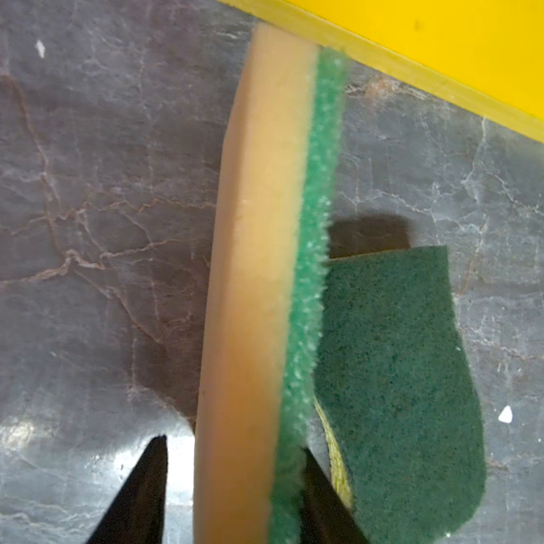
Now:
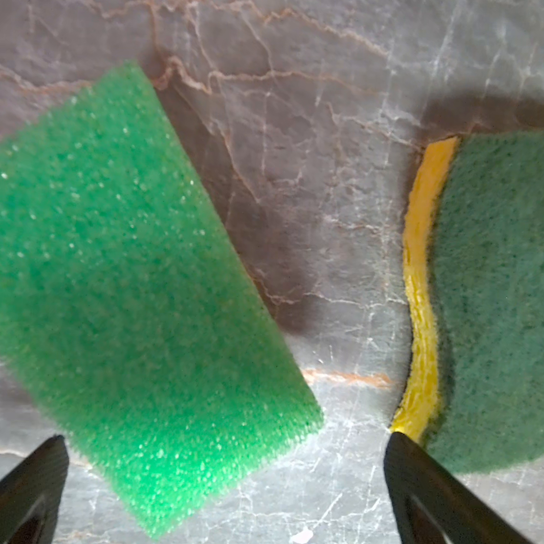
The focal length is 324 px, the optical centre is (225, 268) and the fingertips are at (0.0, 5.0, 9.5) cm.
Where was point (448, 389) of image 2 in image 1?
[351, 478]
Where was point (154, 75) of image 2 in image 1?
[56, 265]
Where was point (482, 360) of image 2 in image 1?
[368, 447]
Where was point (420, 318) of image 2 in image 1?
[320, 413]
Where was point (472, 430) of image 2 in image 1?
[381, 514]
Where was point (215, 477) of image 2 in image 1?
out of view
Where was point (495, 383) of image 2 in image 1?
[387, 465]
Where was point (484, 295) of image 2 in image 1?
[352, 390]
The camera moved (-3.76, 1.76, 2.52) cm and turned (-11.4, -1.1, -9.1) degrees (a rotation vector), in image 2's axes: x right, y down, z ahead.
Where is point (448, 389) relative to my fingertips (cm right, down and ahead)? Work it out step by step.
Match in image 1: (351, 478)
Lens distortion: small
Without the rotation = (351, 478) rotated by (11.4, 1.1, 9.1) degrees = (318, 412)
Shift in x = 318 - 448 = -130 px
Pixels from centre = 318 - 225 = 93 px
Depth = (focal length * move right - pixels from centre * move ahead) / shift = (324 * (-3.76) - 93 * 2.52) / (-130) = (-1218.24 - 234.36) / (-130) = -1452.6 / (-130) = 11.2 cm
Right of the camera ≈ 7.7 cm
Down from the camera ≈ 3.9 cm
From the fingertips = (right, down, depth) - fingertips = (7.7, 3.9, 11.2) - (0.0, 5.0, 9.5) = (7.7, -1.1, 1.7) cm
Would the fingertips close on that exact spot? no
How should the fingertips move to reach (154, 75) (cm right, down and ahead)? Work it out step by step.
Match in image 1: (56, 265)
Lens distortion: small, but non-square pixels can throw off triangulation
Estimated depth ≈ 9.3 cm
Right of the camera ≈ -2.0 cm
Down from the camera ≈ -5.2 cm
From the fingertips = (right, down, depth) - fingertips = (-2.0, -5.2, 9.3) - (0.0, 5.0, 9.5) = (-2.0, -10.2, -0.2) cm
Would the fingertips close on that exact spot? no
